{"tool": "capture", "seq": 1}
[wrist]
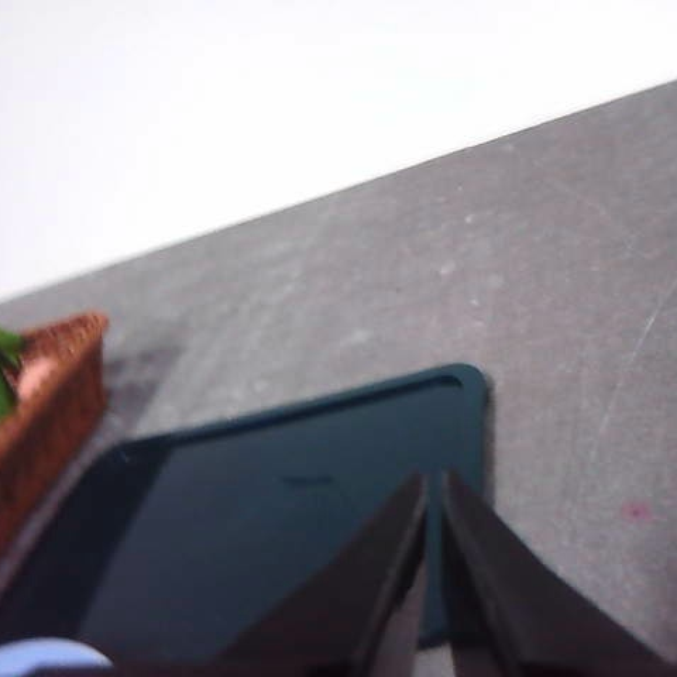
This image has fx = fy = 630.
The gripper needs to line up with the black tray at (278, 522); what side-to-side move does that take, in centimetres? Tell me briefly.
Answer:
That's 7.5 centimeters left.
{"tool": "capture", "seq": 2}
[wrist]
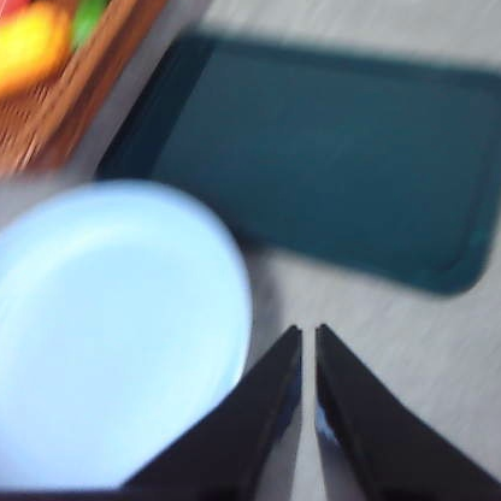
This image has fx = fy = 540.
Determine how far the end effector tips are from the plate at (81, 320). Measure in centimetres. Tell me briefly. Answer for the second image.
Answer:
My estimate: 26.3 centimeters.
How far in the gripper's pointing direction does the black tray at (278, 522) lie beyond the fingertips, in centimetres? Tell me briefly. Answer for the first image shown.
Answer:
15.4 centimeters ahead.
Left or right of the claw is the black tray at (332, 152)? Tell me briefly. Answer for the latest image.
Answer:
right
